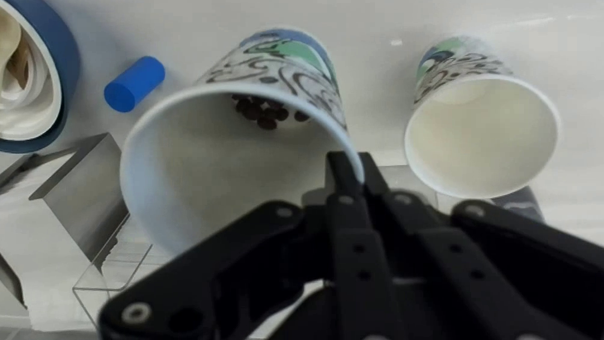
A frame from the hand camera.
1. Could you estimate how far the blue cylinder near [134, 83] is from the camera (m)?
0.38 m
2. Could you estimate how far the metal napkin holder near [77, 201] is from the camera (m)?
0.44 m
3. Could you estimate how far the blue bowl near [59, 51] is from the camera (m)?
0.39 m
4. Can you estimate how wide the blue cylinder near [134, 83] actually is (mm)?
28 mm
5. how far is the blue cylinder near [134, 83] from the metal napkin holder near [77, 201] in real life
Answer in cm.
14 cm
